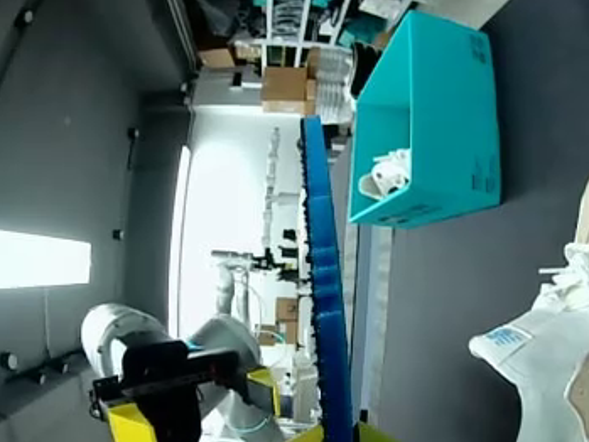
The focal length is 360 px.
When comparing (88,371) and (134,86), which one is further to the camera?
(134,86)

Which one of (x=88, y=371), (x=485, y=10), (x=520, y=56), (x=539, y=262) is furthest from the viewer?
(x=88, y=371)

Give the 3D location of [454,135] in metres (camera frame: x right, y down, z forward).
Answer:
(0.206, -0.121, 0.429)

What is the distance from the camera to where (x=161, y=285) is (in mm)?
4879

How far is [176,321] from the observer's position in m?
4.819

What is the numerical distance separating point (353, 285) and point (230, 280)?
0.675 meters

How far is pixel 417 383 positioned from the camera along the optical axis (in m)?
0.626

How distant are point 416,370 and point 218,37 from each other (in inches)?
190.82

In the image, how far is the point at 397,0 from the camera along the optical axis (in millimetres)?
2754

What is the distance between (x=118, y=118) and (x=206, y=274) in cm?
255.7

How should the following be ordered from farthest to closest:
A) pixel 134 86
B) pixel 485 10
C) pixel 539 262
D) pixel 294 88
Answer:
pixel 134 86 → pixel 294 88 → pixel 485 10 → pixel 539 262

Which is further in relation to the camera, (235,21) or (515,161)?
(235,21)

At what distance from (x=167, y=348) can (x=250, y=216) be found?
15.431ft

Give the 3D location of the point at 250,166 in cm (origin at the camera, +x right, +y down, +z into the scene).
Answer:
(-63.1, -79.3, 502.2)

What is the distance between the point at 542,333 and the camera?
0.164 m

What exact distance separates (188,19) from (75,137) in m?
2.098

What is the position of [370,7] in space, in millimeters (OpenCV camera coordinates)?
(628, -2109, 2939)

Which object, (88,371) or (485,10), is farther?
(88,371)

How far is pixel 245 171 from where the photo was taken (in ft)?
16.472

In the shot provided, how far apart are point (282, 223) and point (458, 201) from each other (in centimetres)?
395.5

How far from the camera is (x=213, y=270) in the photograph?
1.757 metres

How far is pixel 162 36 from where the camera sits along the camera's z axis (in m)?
3.784

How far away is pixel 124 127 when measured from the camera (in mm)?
4527
